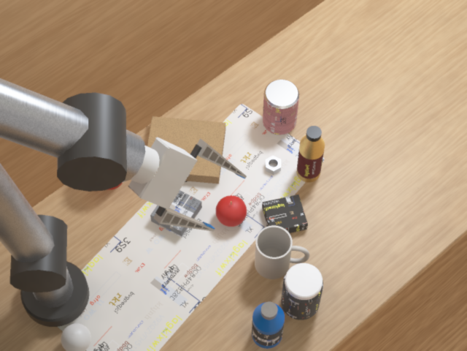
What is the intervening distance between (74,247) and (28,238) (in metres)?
0.35

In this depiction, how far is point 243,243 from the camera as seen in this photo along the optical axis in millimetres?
1910

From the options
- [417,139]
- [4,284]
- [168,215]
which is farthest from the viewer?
[417,139]

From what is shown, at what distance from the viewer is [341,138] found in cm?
203.6

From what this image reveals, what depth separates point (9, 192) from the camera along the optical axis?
1.46 metres

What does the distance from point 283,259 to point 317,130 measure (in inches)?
10.41

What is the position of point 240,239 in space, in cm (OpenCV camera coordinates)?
(1.4, 13.0, 191.4)

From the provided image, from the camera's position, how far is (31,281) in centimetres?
165.4

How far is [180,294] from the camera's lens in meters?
1.85

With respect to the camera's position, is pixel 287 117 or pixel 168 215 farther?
pixel 287 117

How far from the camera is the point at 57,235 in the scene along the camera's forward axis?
1666 mm

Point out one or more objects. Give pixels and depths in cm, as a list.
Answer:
- box [285, 213]: 191.5 cm
- jar [301, 291]: 173.7 cm

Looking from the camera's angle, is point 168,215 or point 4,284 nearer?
point 168,215

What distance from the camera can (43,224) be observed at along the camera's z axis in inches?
63.38

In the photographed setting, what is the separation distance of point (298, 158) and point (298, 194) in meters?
0.07

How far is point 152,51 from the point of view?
8.187 feet

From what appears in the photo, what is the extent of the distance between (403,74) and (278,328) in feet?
2.33

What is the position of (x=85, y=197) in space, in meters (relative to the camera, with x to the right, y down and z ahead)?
(-0.310, 0.045, 1.963)
